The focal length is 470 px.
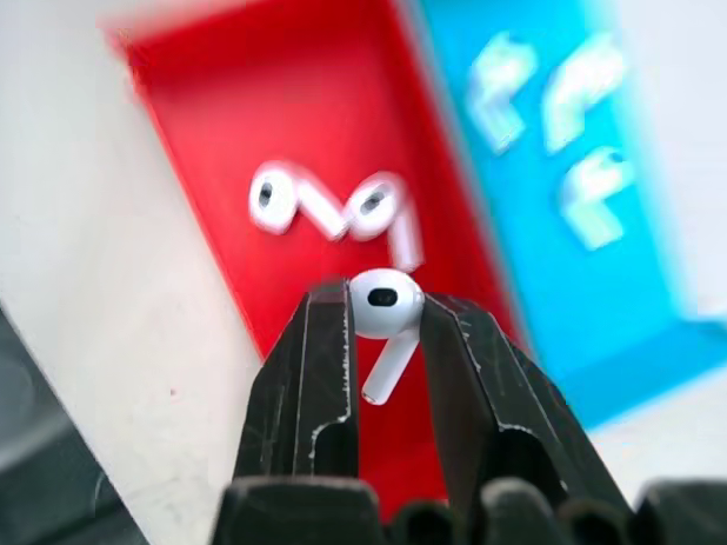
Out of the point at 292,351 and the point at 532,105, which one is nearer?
the point at 292,351

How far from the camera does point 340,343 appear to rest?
7.0cm

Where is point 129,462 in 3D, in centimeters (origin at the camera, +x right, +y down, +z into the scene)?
(-8.0, 6.5, 15.5)

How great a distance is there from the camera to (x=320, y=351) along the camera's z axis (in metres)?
0.069

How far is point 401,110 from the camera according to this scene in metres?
0.151

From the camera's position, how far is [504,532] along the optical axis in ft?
0.158

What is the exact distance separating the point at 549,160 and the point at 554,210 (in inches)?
0.70

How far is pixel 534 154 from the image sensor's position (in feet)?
0.540

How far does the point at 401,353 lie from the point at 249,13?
0.096 metres

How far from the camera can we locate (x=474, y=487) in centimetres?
6.5

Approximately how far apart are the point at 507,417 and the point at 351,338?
0.025 m

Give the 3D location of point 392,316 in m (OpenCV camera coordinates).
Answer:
(0.006, 0.009, 0.099)

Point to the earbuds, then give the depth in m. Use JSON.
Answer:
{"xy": [387, 297], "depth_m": 0.099}

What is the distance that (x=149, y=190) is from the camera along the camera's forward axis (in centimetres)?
14.5

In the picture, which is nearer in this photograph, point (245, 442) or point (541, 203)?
point (245, 442)

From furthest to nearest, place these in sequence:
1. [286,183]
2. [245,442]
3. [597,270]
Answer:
[597,270]
[286,183]
[245,442]

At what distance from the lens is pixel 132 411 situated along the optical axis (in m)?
0.153

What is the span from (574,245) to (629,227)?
2.4 centimetres
